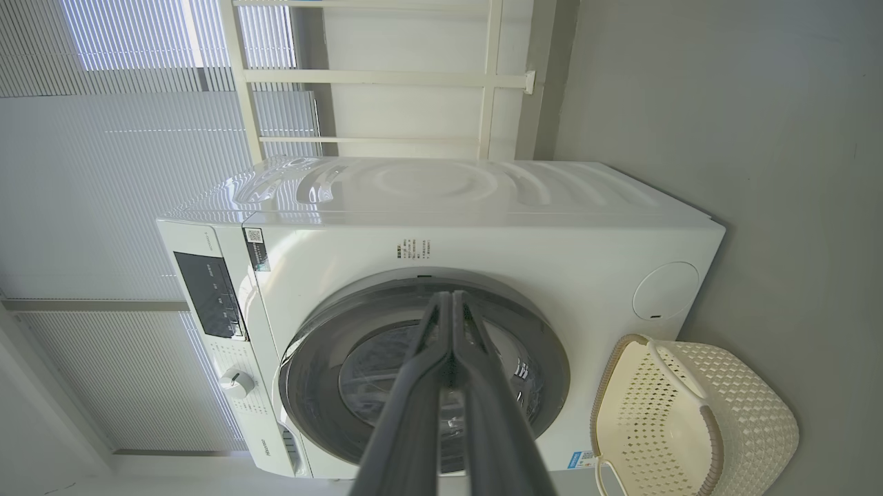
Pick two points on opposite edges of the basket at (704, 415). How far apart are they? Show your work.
Physical size ≈ 28.0 cm
Edge pixels: (592, 415), (792, 415)
Apparent size = 792 − 592 = 200 px
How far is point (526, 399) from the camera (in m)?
0.538
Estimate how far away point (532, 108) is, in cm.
104.2
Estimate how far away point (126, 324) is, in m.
1.414
